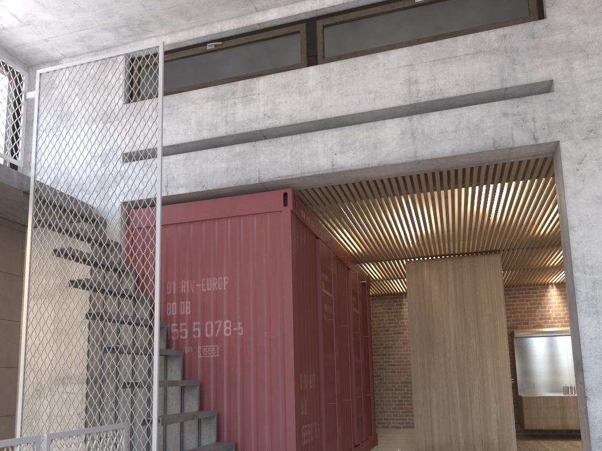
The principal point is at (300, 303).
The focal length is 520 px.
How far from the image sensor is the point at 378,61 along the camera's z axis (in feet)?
16.2

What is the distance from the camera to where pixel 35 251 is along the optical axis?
5.83 m

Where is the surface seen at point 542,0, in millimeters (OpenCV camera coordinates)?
(2176, -2722, 4638)

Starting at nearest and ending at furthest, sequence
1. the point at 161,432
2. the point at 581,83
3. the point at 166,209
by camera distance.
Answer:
the point at 581,83 → the point at 161,432 → the point at 166,209

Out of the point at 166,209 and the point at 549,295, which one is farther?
the point at 549,295

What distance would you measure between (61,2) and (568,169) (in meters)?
5.11

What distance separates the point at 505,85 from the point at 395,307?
8158 millimetres

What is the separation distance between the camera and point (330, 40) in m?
5.22

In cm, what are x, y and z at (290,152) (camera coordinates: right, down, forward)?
(-11, -148, 507)

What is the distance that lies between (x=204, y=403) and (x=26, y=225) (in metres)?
2.90

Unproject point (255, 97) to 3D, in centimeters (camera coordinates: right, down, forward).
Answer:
(-47, -211, 527)

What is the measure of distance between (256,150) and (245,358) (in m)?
2.09

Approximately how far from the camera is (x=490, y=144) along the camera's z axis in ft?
14.8

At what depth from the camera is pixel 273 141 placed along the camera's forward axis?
16.9 feet

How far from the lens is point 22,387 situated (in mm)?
4404

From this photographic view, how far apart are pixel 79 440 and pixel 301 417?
2333 mm

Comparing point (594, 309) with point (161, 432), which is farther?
point (161, 432)

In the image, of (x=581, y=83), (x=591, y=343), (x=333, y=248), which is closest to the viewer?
(x=591, y=343)

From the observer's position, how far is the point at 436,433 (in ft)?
26.3

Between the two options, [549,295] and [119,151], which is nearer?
[119,151]

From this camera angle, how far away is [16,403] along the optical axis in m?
5.53

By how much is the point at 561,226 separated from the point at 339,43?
279cm

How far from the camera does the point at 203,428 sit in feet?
16.3
